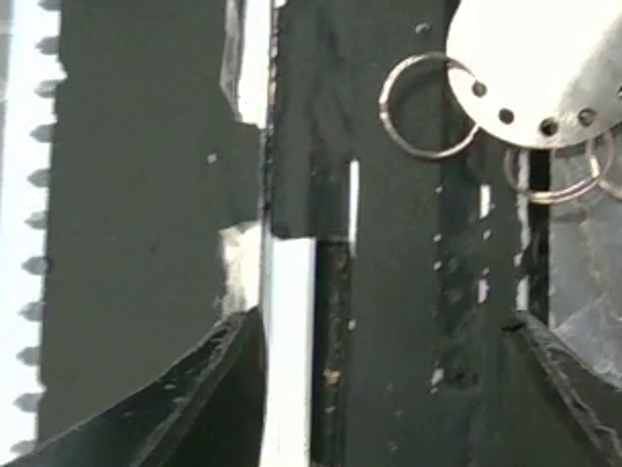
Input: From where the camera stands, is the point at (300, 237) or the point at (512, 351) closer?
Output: The point at (512, 351)
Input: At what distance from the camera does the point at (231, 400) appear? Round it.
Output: Approximately 0.12 m
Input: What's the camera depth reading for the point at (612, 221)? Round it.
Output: Approximately 0.19 m
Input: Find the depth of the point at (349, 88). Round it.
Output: Approximately 0.20 m
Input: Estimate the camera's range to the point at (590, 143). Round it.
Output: Approximately 0.19 m
